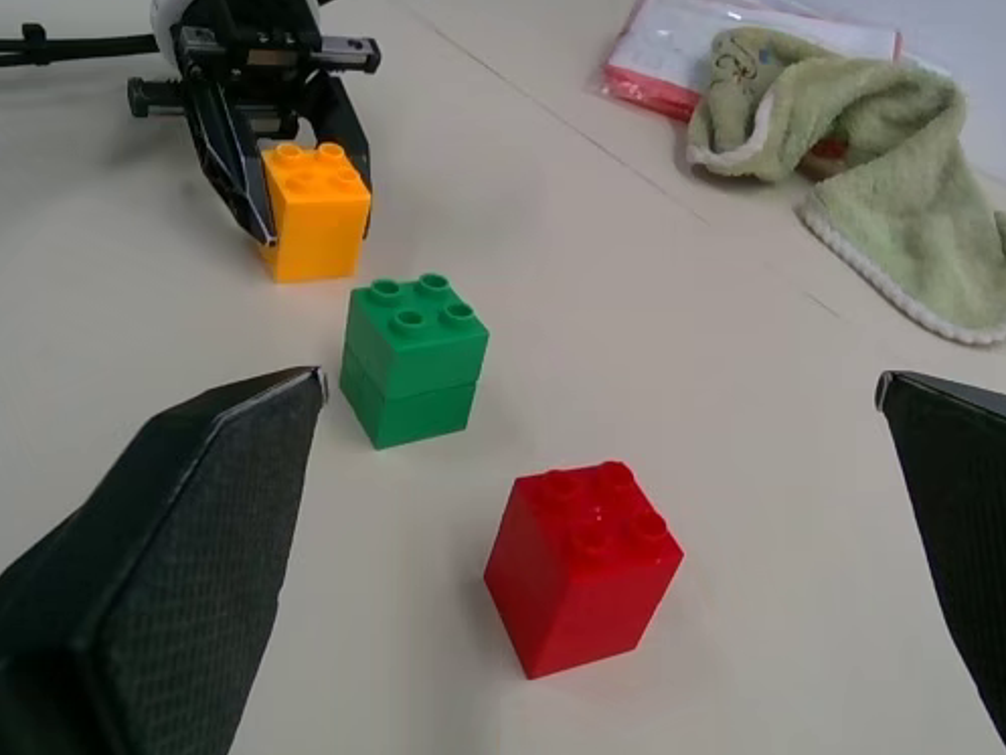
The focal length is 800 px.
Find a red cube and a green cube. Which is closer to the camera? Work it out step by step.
Red cube: at (585, 557), depth ≈ 17.7 cm
Green cube: at (413, 334), depth ≈ 22.4 cm
Depths: 17.7 < 22.4
Closer: red cube
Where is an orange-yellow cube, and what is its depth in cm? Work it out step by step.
Location: (318, 193)
Edge pixels: (315, 150), (315, 278)
Apparent size = 278 − 150 = 128 px
True size ≈ 4.6 cm
Distance from the camera = focal length × true size ÷ apparent size = 800 × 4.6 ÷ 128 = 28.7 cm
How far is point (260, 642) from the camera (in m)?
0.079
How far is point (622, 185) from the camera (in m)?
0.453
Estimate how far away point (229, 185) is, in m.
0.281
